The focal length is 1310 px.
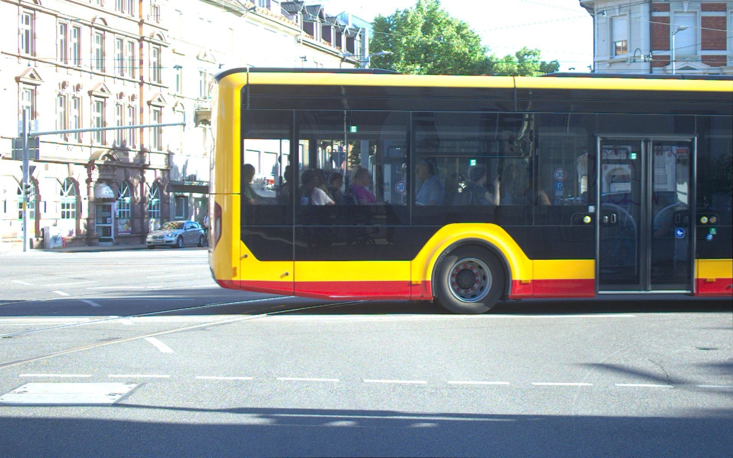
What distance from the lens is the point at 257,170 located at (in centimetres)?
1826

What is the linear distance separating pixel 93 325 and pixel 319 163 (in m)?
3.88

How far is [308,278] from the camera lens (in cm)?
1693

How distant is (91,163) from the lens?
219 ft

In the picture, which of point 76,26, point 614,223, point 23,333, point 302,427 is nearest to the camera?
point 302,427

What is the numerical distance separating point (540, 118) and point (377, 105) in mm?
2178

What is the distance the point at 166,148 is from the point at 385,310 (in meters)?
58.0

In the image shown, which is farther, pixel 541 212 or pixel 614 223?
pixel 614 223

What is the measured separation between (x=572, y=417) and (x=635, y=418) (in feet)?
1.49

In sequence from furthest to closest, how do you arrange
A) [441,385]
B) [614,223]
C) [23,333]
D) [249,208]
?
[614,223] > [249,208] > [23,333] > [441,385]

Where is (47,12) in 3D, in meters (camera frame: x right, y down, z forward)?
(-15.09, -10.04, 62.25)

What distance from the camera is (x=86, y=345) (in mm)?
13330

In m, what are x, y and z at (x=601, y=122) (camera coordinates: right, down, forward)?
(3.15, -1.35, 17.40)

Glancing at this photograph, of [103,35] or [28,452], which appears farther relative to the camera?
[103,35]

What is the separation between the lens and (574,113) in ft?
57.0

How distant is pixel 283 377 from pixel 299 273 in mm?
5932

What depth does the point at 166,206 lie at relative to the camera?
75322 mm

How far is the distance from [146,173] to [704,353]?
202 feet

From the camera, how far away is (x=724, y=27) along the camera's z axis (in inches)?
2264

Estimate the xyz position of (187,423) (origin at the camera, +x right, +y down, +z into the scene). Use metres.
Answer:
(-1.19, 1.33, 8.82)

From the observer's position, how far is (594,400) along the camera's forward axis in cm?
1011

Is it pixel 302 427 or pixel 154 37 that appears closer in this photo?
pixel 302 427

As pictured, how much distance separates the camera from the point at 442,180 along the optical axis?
19.3 metres
